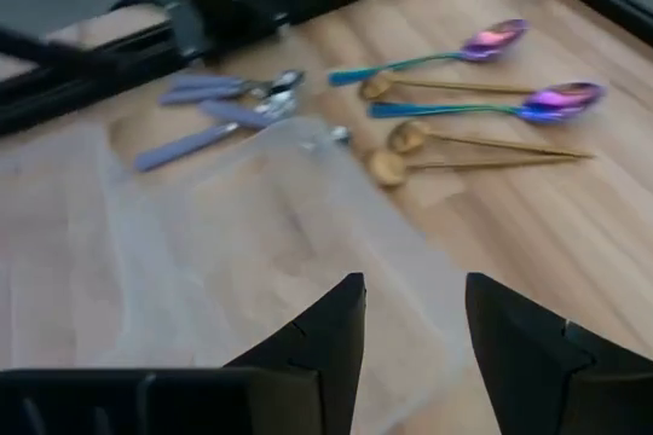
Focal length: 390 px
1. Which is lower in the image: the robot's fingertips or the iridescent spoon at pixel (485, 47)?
The robot's fingertips are lower in the image.
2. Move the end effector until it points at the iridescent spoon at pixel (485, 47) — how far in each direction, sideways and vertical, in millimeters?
You'd go 93 mm to the right and 81 mm up.
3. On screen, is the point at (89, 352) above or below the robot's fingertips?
In the picture, the point at (89, 352) is below the robot's fingertips.
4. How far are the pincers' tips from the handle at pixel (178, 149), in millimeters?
approx 366 mm
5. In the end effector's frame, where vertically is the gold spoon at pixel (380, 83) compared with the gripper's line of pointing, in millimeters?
About 45 mm up.
